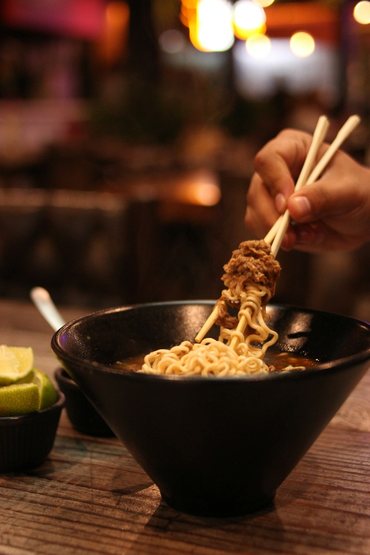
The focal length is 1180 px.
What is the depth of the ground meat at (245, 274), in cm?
77.0
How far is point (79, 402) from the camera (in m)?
0.788
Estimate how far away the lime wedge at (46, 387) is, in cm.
75.7
